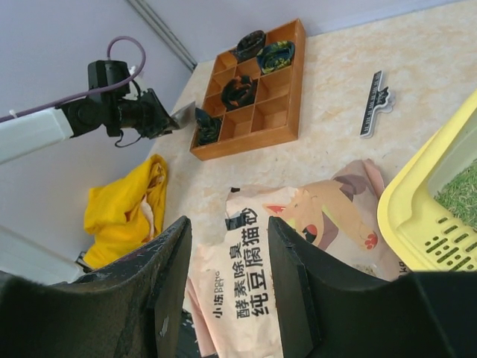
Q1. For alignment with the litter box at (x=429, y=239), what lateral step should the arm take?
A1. Right 0.206 meters.

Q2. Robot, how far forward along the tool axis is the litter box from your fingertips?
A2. 0.069 meters.

